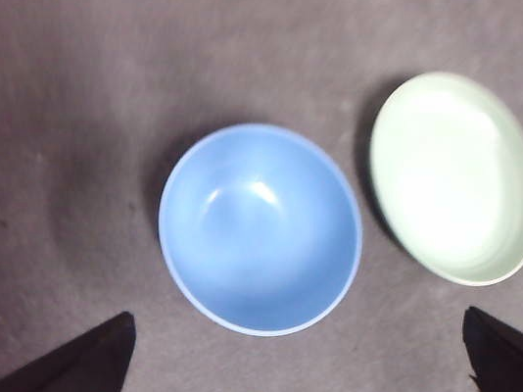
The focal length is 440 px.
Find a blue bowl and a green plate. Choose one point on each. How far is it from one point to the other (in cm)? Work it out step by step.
Blue bowl: pixel (259, 229), depth ≈ 33.2 cm
Green plate: pixel (458, 177), depth ≈ 43.3 cm
Offset across the image ≈ 19.0 cm
Depth offset = 43.3 - 33.2 = 10.1 cm
Distance = √(offset across the image² + depth offset²) = √(19.0² + 10.1²) = 21.5 cm
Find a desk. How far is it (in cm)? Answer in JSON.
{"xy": [97, 97], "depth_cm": 30.9}
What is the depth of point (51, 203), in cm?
28.3
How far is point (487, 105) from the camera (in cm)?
44.8
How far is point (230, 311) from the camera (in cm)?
28.6
